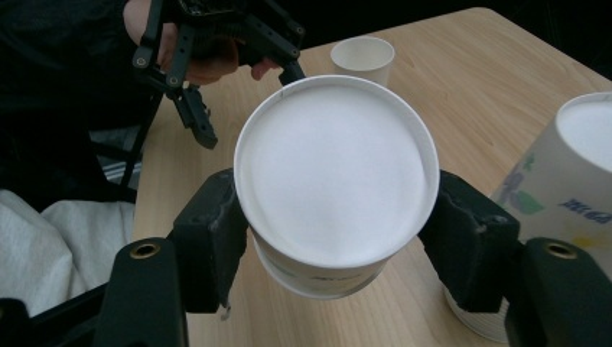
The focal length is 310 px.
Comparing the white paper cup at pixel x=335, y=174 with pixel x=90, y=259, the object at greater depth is pixel x=90, y=259.
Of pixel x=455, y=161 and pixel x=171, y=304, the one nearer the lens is pixel x=171, y=304.
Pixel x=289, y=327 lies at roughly 0.255 meters from the camera.
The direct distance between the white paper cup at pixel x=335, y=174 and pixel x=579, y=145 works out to 0.108 meters.
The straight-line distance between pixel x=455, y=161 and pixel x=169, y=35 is 0.298 meters.
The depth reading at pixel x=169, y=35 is 0.231 meters.
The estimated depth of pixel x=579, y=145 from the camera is 0.123 meters.
